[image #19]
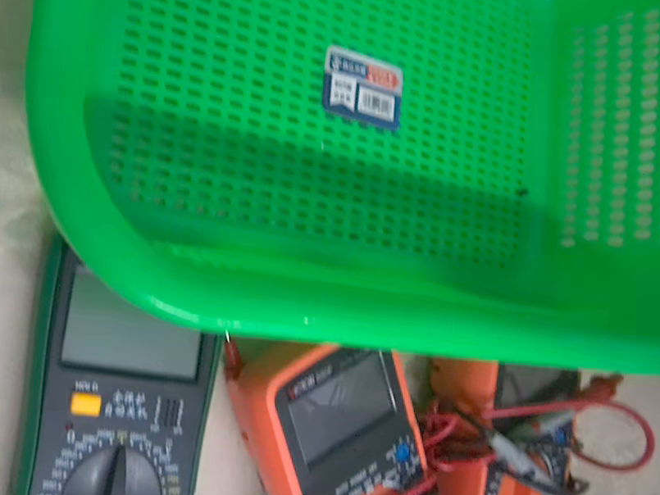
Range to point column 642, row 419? Approx. 48 cm.
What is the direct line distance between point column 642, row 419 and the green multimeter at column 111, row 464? Approx. 41 cm.
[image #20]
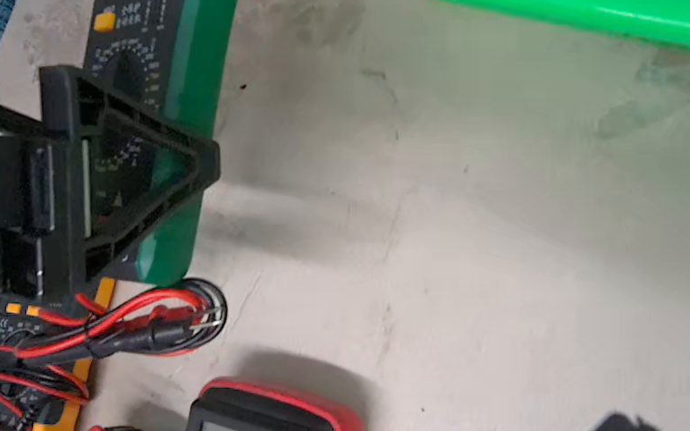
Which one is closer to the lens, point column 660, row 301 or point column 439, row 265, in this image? Point column 660, row 301.
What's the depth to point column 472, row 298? Approx. 29 cm.
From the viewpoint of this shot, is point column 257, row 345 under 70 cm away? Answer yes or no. Yes.
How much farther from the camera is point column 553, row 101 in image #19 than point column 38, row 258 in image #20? 24 cm.
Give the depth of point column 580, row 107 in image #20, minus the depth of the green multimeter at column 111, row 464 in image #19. 7 cm.
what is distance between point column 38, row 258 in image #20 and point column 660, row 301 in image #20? Approx. 23 cm.
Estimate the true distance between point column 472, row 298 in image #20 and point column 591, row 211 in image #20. Approx. 6 cm.
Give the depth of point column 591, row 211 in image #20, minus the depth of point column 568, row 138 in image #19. -13 cm.
